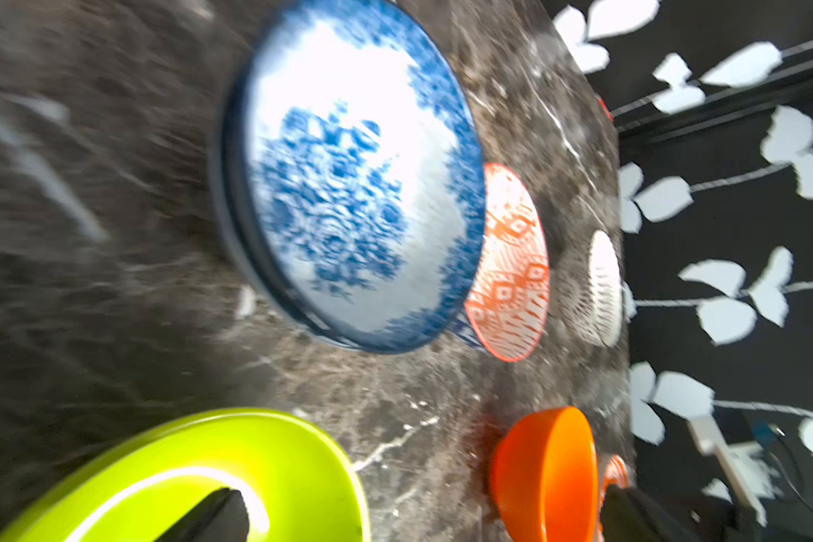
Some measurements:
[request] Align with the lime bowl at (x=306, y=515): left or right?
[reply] left
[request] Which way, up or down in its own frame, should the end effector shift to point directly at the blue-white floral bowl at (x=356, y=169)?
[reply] up
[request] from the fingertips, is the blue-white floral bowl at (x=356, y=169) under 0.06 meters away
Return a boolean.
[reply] false
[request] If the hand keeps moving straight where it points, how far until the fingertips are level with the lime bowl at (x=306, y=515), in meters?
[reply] 0.033
